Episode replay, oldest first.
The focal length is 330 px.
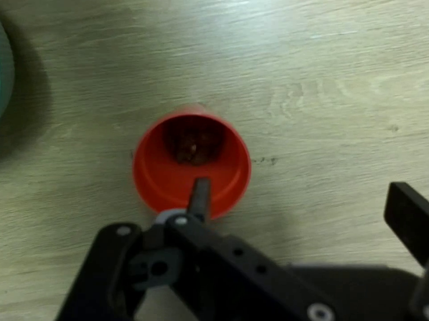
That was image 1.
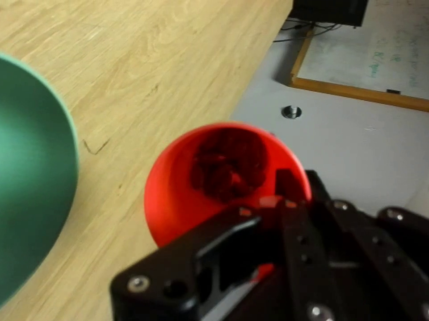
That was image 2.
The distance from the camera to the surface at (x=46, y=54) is 11 inches.
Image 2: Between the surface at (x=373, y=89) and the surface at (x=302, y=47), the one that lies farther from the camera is the surface at (x=302, y=47).
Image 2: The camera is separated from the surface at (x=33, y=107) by 8 inches.
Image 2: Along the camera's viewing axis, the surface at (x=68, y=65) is 12 inches out.
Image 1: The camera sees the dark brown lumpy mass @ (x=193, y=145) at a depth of 12 inches.
